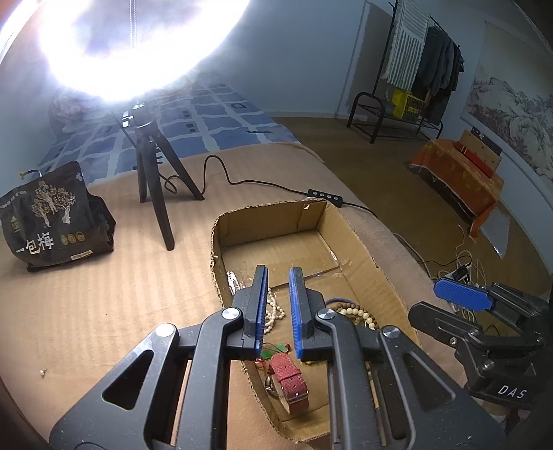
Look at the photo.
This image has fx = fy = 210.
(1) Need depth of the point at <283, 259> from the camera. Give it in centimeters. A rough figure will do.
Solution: 29 cm
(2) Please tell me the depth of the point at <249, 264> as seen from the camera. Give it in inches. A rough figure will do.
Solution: 11 in
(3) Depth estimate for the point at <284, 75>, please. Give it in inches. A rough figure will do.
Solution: 56 in
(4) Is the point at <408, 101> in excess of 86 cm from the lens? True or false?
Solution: true
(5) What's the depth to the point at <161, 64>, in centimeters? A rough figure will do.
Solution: 16 cm
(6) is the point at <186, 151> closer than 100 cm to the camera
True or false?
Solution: true
